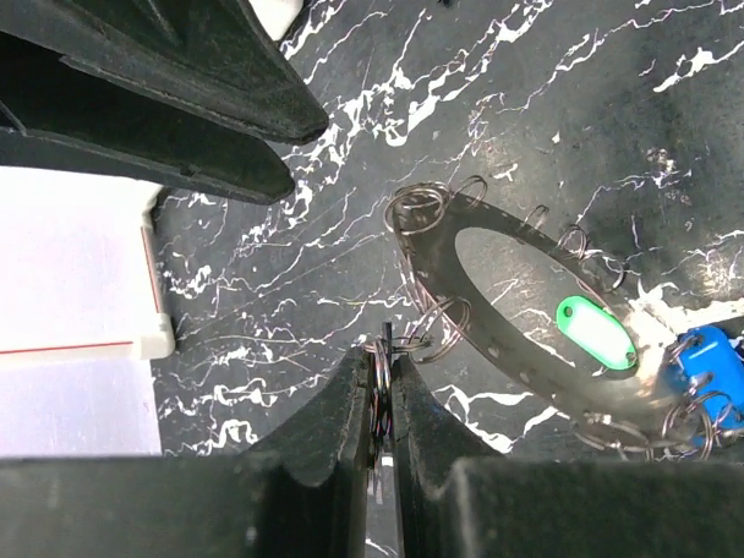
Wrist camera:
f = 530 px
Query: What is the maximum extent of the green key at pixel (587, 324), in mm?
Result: approx. 48 millimeters
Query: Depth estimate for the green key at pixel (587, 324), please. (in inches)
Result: approx. 10.7 inches
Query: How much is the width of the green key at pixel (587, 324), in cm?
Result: approx. 2.2 centimeters
